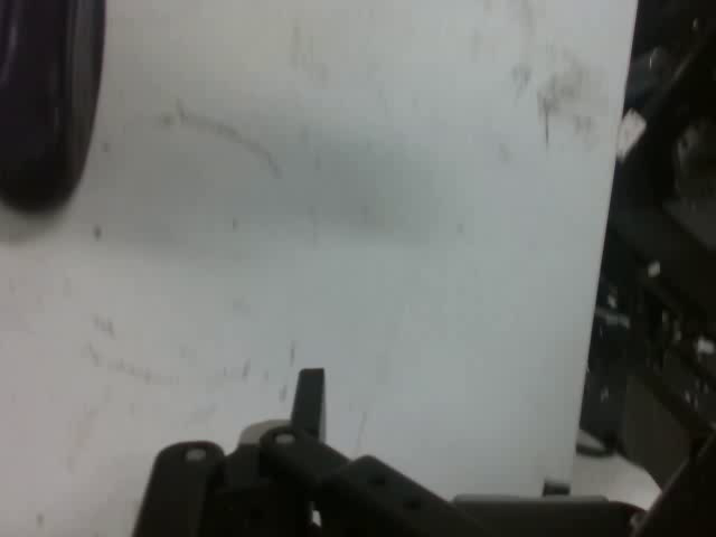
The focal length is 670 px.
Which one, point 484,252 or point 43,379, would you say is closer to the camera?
point 43,379

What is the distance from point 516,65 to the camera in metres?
0.331

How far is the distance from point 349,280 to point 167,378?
0.092 meters

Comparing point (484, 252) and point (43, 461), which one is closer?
point (43, 461)

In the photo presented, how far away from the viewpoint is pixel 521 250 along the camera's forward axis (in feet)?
1.087

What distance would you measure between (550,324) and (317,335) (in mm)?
117

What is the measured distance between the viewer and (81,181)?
288mm

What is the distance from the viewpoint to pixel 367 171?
315mm

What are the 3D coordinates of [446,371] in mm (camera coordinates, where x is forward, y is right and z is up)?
(323, 42, -50)

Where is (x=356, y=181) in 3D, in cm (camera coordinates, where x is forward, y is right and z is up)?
(31.4, -0.1, 4.0)

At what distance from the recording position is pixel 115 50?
29.2 cm

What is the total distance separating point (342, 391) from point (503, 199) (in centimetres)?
12.0

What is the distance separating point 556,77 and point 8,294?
26.9 cm

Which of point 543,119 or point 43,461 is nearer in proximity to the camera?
point 43,461

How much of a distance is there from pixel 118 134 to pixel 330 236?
10.2cm

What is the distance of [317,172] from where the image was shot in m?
0.310

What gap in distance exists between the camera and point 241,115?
303 mm

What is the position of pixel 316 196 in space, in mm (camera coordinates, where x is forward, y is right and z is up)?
(310, -20, 33)

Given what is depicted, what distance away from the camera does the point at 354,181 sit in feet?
1.030

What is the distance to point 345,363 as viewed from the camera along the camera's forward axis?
0.313 metres

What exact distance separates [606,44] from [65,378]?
0.980ft
